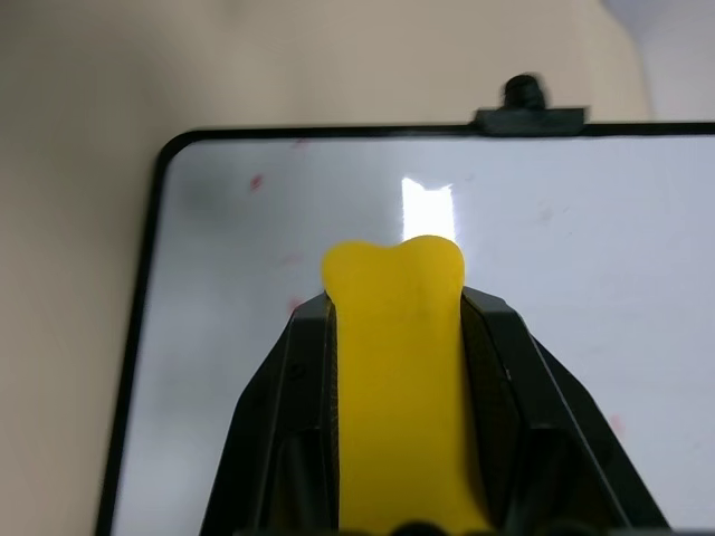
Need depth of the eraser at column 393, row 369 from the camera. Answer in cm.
9 centimeters

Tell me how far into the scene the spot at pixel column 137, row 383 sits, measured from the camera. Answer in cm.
11 centimeters

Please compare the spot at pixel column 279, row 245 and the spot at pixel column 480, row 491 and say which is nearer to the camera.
the spot at pixel column 480, row 491

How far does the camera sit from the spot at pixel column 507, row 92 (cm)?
13 centimeters

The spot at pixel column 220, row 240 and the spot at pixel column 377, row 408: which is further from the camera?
the spot at pixel column 220, row 240

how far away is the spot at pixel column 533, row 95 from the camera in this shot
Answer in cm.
13 centimeters

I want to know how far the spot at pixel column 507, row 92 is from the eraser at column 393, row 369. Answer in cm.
10 centimeters

